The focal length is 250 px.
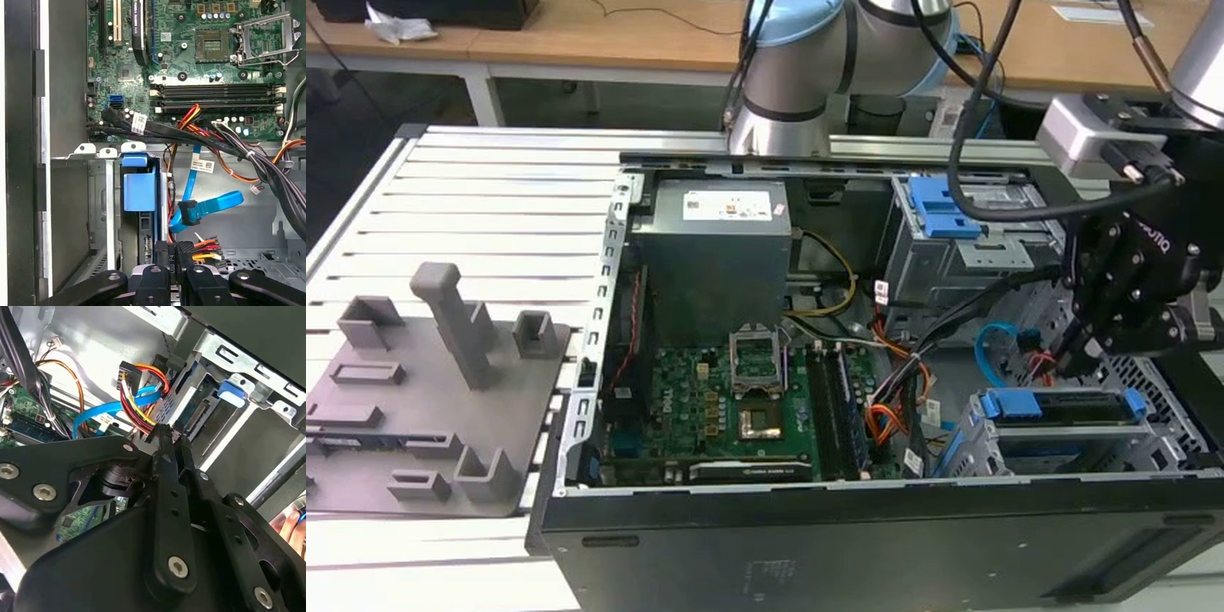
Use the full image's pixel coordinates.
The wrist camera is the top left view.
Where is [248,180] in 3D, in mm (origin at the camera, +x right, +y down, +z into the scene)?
(116, 33, 304)

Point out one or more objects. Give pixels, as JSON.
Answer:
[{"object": "flat blue disk wire", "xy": [211, 206]}]

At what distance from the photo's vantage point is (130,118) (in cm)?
31.4

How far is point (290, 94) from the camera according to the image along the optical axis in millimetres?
315

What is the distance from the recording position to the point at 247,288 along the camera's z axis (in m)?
0.101

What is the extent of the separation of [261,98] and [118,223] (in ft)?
0.751

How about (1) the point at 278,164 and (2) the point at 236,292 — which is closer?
(2) the point at 236,292

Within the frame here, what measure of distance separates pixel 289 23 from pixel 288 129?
0.397ft

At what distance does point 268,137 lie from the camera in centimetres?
31.0

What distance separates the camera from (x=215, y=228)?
1.076 feet

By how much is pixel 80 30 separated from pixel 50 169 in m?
0.205

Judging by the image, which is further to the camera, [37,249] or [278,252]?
[278,252]

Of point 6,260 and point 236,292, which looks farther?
point 6,260

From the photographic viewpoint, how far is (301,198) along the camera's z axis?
0.723 feet

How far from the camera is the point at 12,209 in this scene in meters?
0.164

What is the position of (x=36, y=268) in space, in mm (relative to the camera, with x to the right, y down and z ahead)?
(-77, 76, 165)

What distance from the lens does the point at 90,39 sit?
32.5cm

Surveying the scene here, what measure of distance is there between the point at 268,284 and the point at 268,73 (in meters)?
0.276
